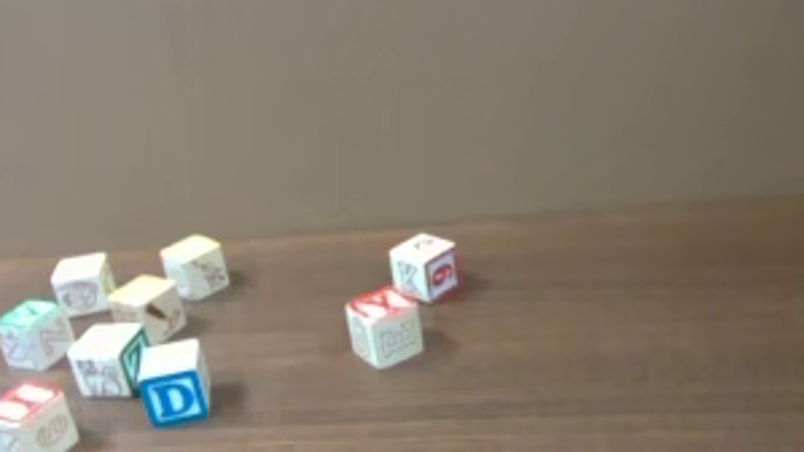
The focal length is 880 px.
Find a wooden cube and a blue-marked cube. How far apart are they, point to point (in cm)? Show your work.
Wooden cube: pixel (25, 421), depth ≈ 41.4 cm
Blue-marked cube: pixel (176, 369), depth ≈ 43.7 cm
Gap across the image ≈ 6.9 cm
Depth gap = 43.7 - 41.4 = 2.3 cm
Straight-line distance = √(gap across the image² + depth gap²) = √(6.9² + 2.3²) = 7.3 cm
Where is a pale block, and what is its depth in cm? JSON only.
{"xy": [146, 302], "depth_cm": 50.9}
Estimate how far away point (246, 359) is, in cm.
49.4
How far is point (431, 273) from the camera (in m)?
0.524
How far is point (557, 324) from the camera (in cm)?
49.0
